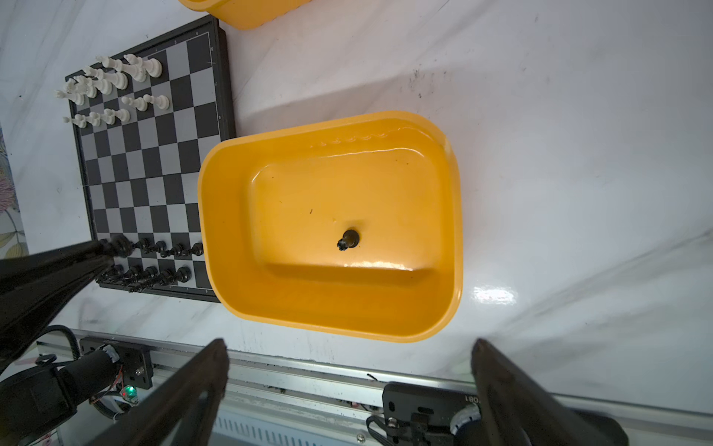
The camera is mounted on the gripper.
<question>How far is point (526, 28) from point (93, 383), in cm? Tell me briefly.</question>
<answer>Straight-line distance, point (526, 28) to point (93, 383): 71 centimetres.</answer>
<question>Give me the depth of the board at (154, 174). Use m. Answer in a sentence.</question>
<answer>The estimated depth of the board at (154, 174) from the camera is 0.34 metres.</answer>
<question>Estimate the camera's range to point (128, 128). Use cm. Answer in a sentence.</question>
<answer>Measured from the camera, point (128, 128) is 35 centimetres away.</answer>
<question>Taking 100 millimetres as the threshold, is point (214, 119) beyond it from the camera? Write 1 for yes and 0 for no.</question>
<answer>1</answer>
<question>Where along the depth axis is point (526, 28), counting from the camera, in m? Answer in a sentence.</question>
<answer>The distance between the lens and point (526, 28) is 0.20 metres.</answer>
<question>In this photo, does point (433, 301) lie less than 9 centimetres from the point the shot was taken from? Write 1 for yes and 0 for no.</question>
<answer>0</answer>
